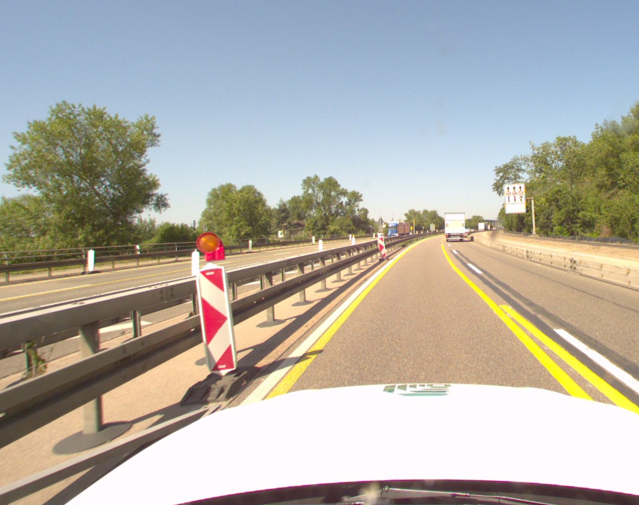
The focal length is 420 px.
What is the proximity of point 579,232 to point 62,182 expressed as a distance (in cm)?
4875

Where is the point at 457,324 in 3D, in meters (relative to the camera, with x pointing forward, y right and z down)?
(6.36, 2.22, 1.13)

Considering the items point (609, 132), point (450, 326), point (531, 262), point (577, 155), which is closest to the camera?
point (450, 326)

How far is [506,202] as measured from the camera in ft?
183

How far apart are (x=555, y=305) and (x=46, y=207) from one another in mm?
36719

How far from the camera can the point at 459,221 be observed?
44789 millimetres

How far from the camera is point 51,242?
31639 millimetres

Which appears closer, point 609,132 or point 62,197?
point 62,197

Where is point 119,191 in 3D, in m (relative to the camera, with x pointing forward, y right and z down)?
(36.86, -14.93, -4.85)

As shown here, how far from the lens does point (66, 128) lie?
106ft

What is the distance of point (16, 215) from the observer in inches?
1307

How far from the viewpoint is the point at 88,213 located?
34.4 meters

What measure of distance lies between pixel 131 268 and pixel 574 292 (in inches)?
994

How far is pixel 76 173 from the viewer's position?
34.1 meters

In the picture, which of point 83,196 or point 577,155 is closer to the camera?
point 83,196

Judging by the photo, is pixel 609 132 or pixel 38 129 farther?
pixel 609 132

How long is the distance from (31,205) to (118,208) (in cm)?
512

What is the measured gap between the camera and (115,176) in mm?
36348

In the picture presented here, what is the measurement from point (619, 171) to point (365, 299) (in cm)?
7947

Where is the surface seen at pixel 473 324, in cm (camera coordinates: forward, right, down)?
(622, 244, 113)

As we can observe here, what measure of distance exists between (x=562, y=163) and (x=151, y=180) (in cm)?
5272

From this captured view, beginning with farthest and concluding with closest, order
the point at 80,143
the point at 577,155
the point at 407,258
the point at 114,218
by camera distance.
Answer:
the point at 577,155 > the point at 114,218 > the point at 80,143 > the point at 407,258

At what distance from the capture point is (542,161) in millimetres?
56417
